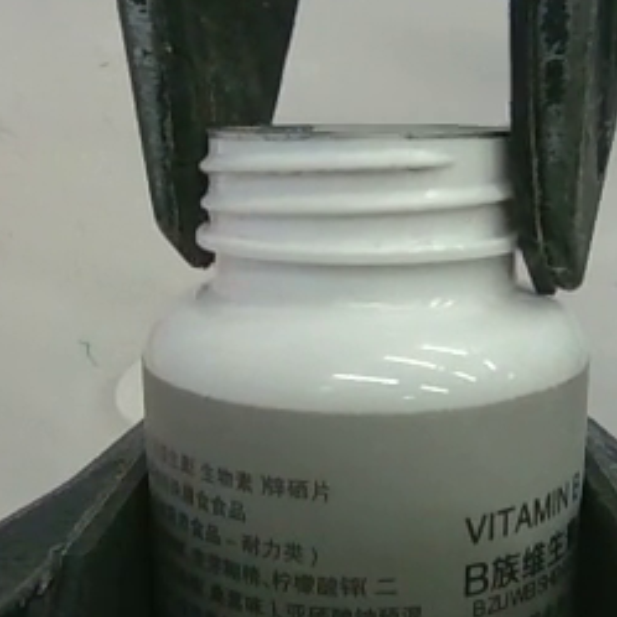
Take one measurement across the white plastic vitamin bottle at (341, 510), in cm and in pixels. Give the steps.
Physical size ≈ 4.3 cm
Opposite edges: (157, 510), (576, 510)
Apparent size = 576 - 157 = 419 px
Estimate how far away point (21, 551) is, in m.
0.089
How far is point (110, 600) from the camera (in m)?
0.093
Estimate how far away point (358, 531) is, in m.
0.088
